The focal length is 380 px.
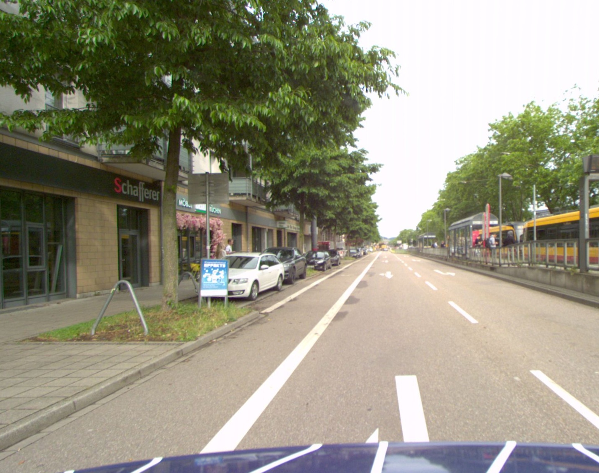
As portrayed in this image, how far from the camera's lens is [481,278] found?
16.3m

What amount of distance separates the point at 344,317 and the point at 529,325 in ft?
14.0

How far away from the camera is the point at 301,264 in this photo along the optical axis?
18646mm

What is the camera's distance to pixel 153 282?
1609 cm

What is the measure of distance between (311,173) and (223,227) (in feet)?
20.0

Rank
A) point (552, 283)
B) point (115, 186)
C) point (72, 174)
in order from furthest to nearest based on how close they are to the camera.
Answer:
point (115, 186) > point (72, 174) > point (552, 283)

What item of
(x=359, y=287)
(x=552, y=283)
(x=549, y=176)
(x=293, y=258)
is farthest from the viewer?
(x=549, y=176)

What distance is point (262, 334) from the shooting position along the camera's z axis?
26.4 feet

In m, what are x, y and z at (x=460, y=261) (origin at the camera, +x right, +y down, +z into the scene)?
(11.42, 1.76, 24.65)

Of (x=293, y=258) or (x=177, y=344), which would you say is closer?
(x=177, y=344)

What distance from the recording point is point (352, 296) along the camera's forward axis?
511 inches

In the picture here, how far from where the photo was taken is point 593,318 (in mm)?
6810

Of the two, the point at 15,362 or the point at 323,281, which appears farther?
the point at 323,281

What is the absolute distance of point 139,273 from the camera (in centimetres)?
1600

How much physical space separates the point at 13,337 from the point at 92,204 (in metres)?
5.96

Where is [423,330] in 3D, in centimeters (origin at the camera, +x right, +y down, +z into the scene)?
(253, 190, 716)

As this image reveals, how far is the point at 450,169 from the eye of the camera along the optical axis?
57660 mm

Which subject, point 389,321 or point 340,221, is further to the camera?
point 340,221

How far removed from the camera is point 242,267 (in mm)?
14396

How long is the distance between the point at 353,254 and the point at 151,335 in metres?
47.8

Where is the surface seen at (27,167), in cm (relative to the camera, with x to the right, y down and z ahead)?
(-638, -164, 1117)

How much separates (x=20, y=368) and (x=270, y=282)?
804 cm

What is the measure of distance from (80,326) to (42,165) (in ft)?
16.3
